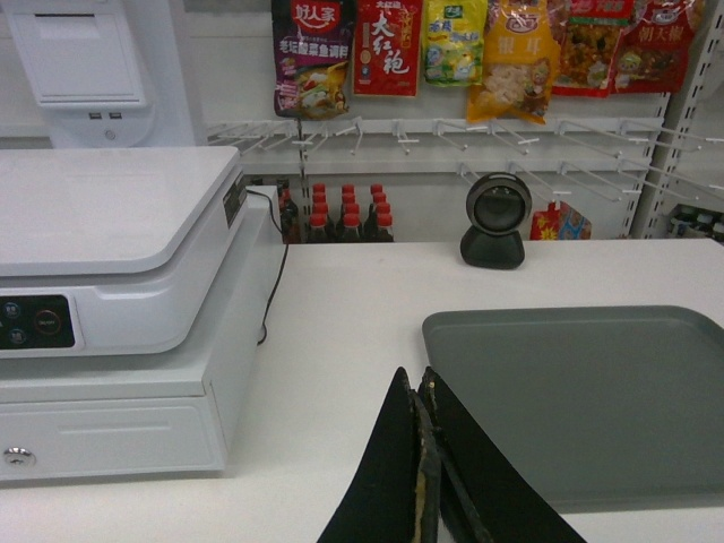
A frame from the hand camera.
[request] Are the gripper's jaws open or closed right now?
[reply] The gripper looks closed, with its tips nearly together.
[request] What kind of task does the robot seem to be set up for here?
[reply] Store checkout counter work
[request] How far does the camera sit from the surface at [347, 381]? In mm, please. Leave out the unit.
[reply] 463
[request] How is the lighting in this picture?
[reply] Bright and fairly even
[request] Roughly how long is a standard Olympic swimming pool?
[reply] 50 metres
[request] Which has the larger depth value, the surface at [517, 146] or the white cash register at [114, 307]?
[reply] surface at [517, 146]
